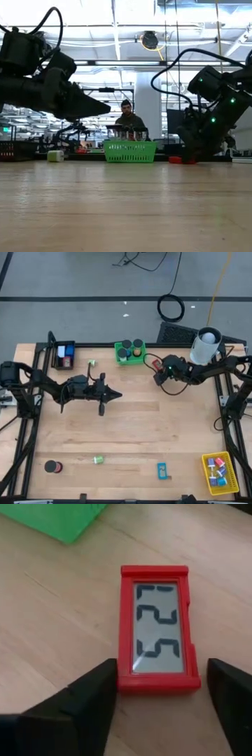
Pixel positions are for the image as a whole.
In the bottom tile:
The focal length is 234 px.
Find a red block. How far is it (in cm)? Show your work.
Position in the image: (158, 626)
Opposite edges: (159, 565), (159, 693)
Apparent size = 693 − 565 = 128 px
Real size ≈ 6.4 cm
Depth = focal length × real size / apparent size = 234 × 6.4 / 128 = 11.7 cm
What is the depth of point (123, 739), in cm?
10.4
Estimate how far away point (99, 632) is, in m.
0.13
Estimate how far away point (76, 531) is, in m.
0.14
